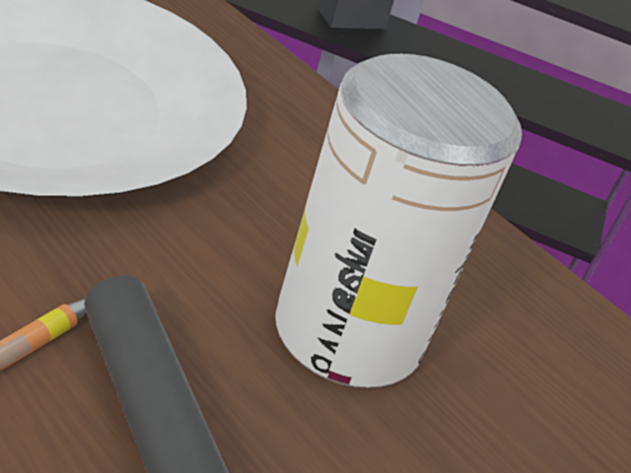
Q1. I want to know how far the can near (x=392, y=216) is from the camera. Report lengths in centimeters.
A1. 30.6

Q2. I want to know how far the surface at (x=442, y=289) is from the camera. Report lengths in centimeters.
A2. 33.6

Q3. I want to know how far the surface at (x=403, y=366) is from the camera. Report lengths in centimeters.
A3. 36.2

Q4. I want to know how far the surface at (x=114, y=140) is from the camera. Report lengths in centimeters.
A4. 44.9

